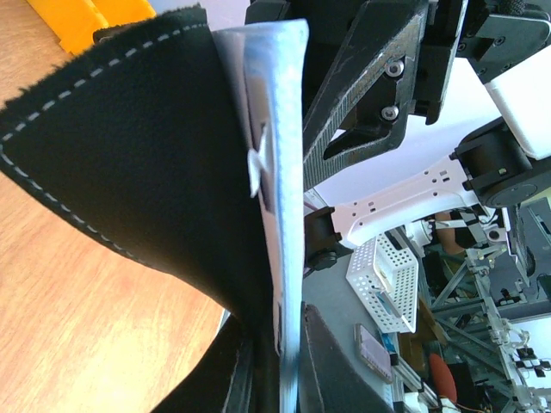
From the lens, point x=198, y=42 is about 0.061 m away.
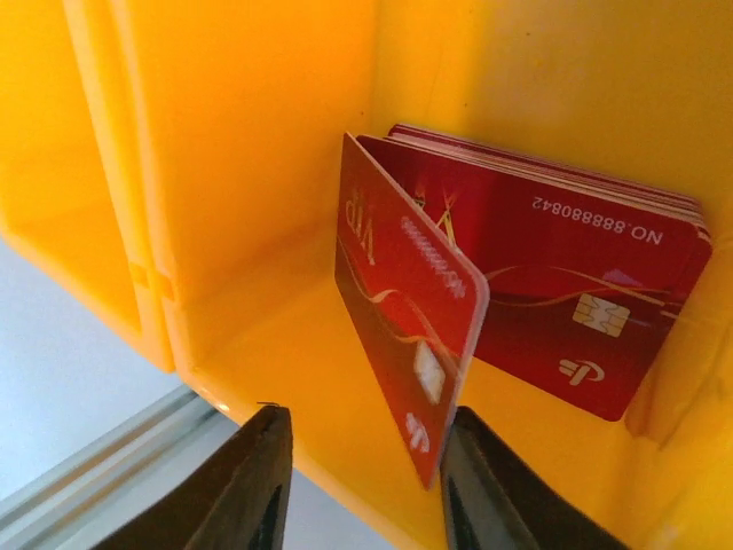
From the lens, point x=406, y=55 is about 0.130 m away.
